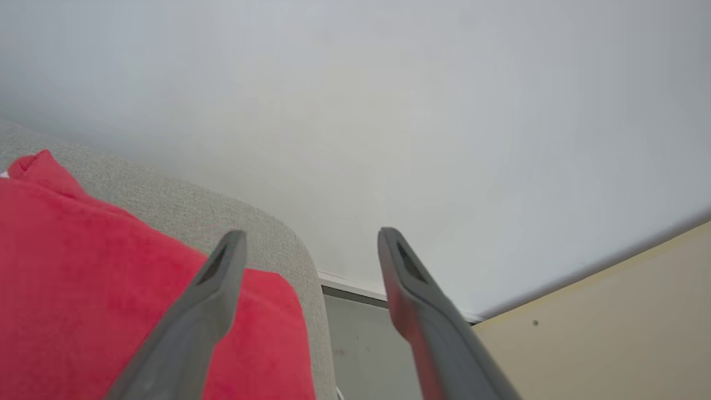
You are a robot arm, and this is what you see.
Check the photo: how much farther is the point at (262, 123) than the point at (104, 223)?
222 millimeters
Check the photo: how much farther is the point at (179, 105) than the point at (296, 300)?
115 millimeters
the depth at the point at (231, 146)?
400 millimeters
How much is the distance from the point at (312, 375) to the point at (3, 140)?
253 millimeters
